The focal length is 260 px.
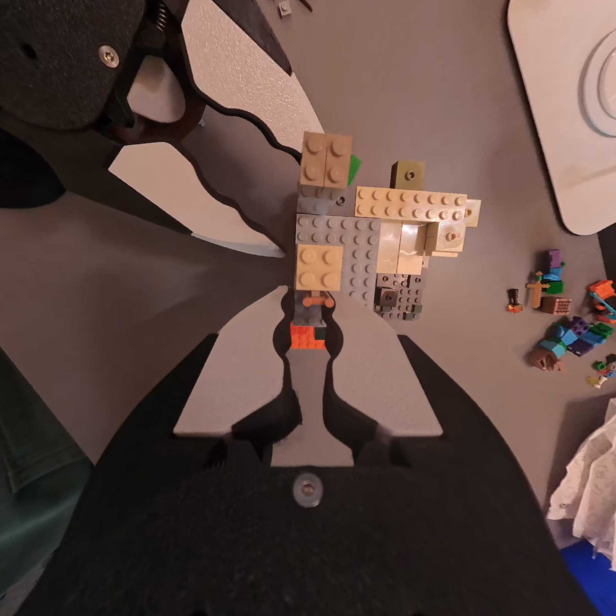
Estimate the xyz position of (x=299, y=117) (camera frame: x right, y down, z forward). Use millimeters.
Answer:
(-4, -88, 120)

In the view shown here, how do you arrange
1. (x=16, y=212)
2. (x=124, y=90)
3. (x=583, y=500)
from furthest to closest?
1. (x=583, y=500)
2. (x=16, y=212)
3. (x=124, y=90)

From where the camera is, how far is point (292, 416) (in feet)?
0.885

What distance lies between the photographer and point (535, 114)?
228 millimetres

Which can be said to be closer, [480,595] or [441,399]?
[480,595]

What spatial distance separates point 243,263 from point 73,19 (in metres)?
0.165

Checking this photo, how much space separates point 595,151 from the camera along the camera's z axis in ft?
0.785

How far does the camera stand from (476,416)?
0.220 ft

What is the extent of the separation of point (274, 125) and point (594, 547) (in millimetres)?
575

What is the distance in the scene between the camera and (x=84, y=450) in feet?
0.857

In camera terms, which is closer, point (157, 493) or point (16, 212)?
point (157, 493)

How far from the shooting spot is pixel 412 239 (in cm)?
16.3

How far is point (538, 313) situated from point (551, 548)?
30.5 centimetres

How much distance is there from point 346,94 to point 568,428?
0.434m

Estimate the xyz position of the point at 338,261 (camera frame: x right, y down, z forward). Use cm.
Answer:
(1.1, -1.7, 9.4)

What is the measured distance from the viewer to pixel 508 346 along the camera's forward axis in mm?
278

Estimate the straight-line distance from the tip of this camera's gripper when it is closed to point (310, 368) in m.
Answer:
0.140

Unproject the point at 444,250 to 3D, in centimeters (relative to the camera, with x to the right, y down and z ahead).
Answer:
(8.2, -3.4, 15.4)

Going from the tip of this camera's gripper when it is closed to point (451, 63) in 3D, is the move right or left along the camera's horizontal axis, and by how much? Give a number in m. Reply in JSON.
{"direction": "right", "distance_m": 0.122}

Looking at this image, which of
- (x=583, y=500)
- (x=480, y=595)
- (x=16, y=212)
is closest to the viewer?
(x=480, y=595)

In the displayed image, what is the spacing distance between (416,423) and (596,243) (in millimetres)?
343

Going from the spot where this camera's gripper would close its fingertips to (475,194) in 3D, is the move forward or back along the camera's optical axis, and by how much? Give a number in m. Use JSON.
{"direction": "forward", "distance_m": 0.098}

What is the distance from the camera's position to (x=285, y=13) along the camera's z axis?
0.200 meters

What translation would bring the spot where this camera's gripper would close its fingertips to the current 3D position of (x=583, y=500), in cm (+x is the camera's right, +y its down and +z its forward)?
(32.9, 23.8, 16.4)

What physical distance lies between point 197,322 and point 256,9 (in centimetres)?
21.4

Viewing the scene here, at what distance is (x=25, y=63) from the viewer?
86mm

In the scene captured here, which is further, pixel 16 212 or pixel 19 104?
pixel 16 212
